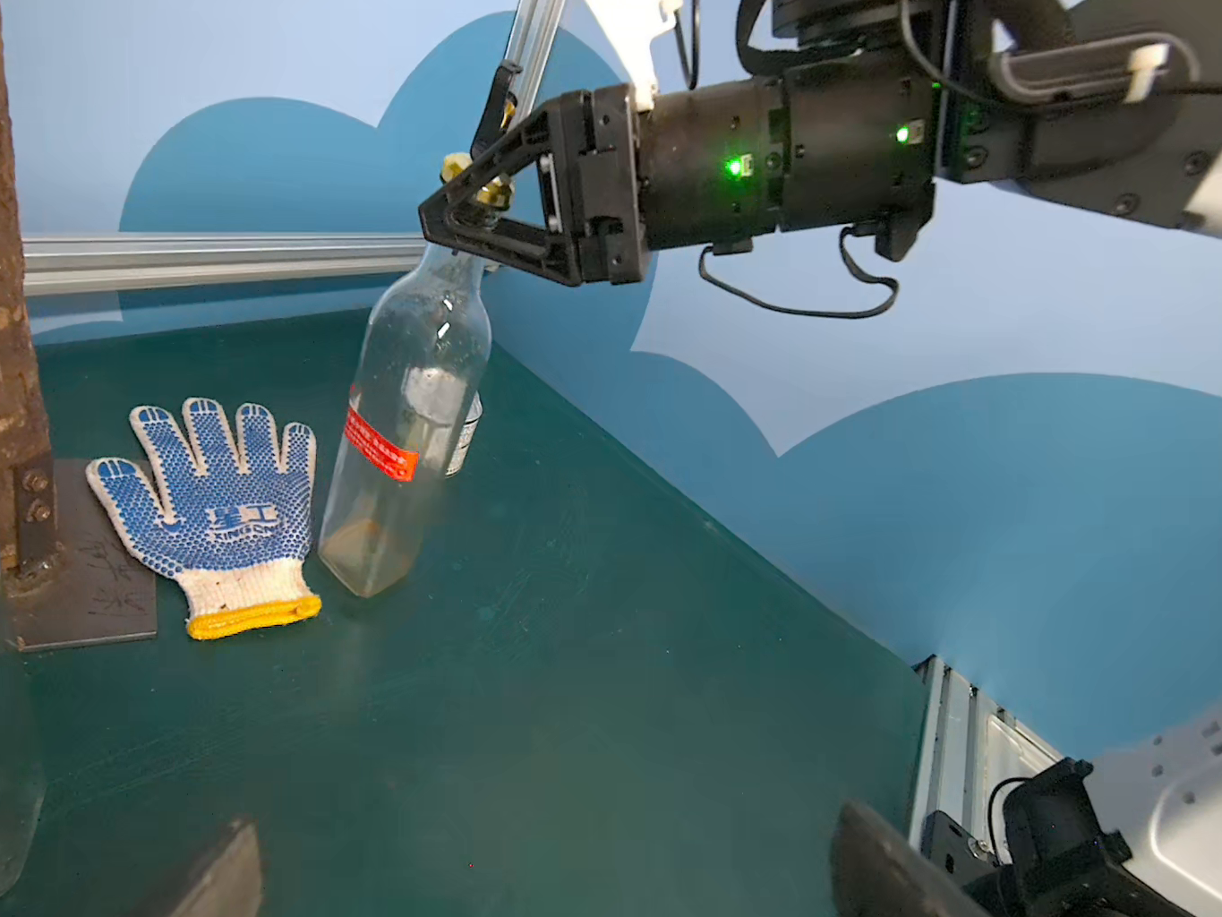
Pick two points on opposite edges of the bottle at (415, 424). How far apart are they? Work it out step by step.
Real size ≈ 6.7 cm
Edge pixels: (348, 407), (461, 437)
Size in pixels = sqrt((461 - 348)^2 + (437 - 407)^2) = 117 px
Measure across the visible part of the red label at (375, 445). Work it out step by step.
Real size ≈ 5.0 cm
Edge pixels: (345, 424), (414, 472)
Size in pixels = sqrt((414 - 345)^2 + (472 - 424)^2) = 84 px
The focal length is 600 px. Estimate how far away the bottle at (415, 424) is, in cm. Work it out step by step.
Depth = focal length * real size / size in pixels = 600 * 6.7 / 117 = 34.4 cm
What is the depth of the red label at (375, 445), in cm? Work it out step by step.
Depth = focal length * real size / size in pixels = 600 * 5.0 / 84 = 35.7 cm
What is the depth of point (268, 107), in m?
0.506
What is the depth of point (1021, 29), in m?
0.196
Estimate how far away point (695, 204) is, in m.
0.233
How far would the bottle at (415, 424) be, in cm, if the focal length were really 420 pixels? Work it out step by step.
Depth = focal length * real size / size in pixels = 420 * 6.7 / 117 = 24.1 cm
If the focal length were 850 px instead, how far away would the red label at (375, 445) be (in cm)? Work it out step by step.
Depth = focal length * real size / size in pixels = 850 * 5.0 / 84 = 50.6 cm
